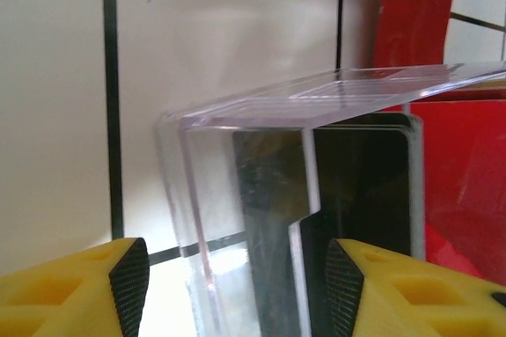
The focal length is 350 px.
how far left or right do the fingers have to go to be in line with the black plastic card @ (362,204) -> 3.4 cm right
How far ahead of your fingertips is the black plastic card @ (362,204), counting only the way the gripper faces? -> 0.8 cm
Which way, up or down in its own camera frame, should the end effector shift to point directly at the black plastic card @ (362,204)? -> up
